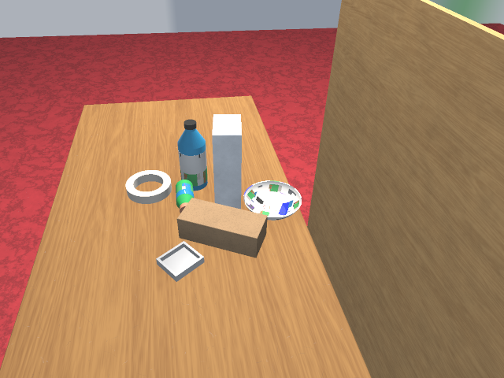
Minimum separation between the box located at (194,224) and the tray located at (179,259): 1.9 cm
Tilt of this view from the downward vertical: 52°
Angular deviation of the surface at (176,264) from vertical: 90°
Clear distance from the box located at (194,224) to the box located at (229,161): 3.6 cm
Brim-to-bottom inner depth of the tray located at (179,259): 1.2 cm
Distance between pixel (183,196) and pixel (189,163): 8.9 cm
